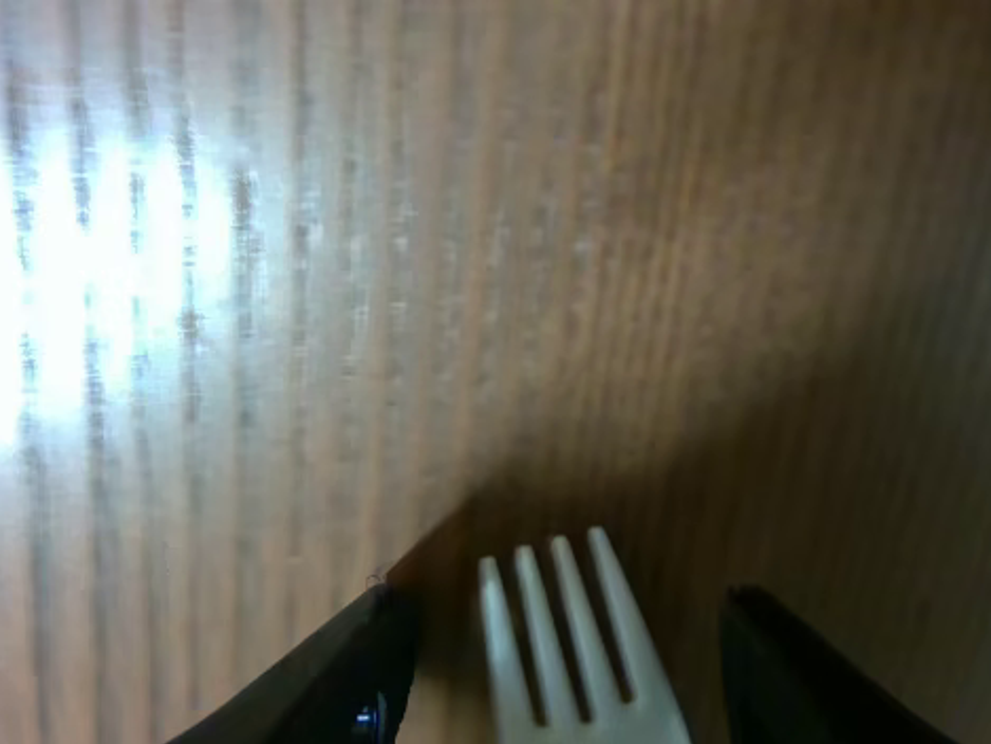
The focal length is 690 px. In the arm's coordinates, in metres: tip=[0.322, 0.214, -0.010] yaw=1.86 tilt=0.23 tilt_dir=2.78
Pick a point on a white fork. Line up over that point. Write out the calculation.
White fork: pixel (634, 730)
Where the gripper would land: (550, 624)
Error right in the image ≈ 0.010 m
Error up in the image ≈ -0.010 m
Image right, in the arm's axes = (cos(yaw), sin(yaw)) = (cos(1.86), sin(1.86)) = (-0.285, 0.958)
Image up, in the arm's axes = (-sin(yaw), cos(yaw)) = (-0.958, -0.285)
Move = error right * image right + error up * image up = 0.010 * (-0.285, 0.958) + (-0.010) * (-0.958, -0.285) = (0.007, 0.012) m
Target = tip + move = (0.322, 0.214) + (0.007, 0.012) = (0.329, 0.226) m
Distance to move = sqrt(0.007^2 + 0.012^2) = 0.014 m
Lined up before moving (within 0.02 m)? 0.014 < 0.02, so yes
